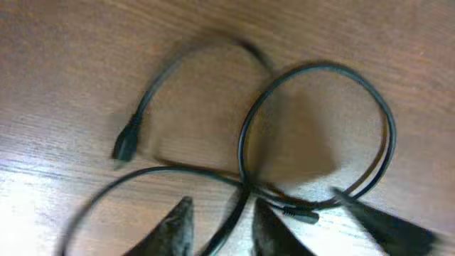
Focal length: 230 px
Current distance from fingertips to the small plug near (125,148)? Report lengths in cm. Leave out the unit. 15.6
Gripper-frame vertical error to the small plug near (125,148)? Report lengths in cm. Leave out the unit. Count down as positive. 4.0
